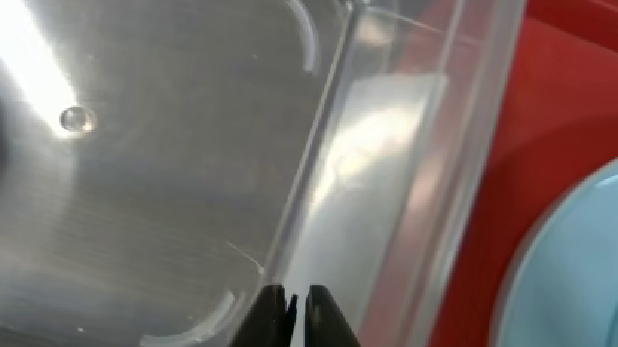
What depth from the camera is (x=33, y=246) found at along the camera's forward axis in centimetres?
17.6

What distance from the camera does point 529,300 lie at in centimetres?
20.7

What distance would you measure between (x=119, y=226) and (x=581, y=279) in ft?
0.630

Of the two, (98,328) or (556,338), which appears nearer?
(98,328)

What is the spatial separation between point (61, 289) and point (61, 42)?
91mm

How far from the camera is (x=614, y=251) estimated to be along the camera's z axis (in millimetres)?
212

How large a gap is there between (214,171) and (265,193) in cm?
2.1

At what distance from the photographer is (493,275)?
203 millimetres

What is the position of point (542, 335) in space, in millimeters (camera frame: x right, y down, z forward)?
(99, 69, 211)

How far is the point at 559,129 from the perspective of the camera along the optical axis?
20.6cm

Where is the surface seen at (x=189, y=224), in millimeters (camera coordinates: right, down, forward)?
(-46, 19, 184)

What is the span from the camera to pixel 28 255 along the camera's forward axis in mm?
176

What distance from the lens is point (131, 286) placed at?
0.183 meters

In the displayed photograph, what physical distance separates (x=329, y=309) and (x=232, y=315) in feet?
0.388

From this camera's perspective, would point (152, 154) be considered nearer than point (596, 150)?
Yes

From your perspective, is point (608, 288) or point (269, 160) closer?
point (269, 160)

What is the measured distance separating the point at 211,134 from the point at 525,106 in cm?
13.1

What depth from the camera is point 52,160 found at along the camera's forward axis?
17.4 cm

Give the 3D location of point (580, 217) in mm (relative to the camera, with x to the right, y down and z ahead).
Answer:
(115, 18, 208)

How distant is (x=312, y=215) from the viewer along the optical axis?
7.45 inches

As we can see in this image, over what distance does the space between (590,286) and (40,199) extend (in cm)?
22.5
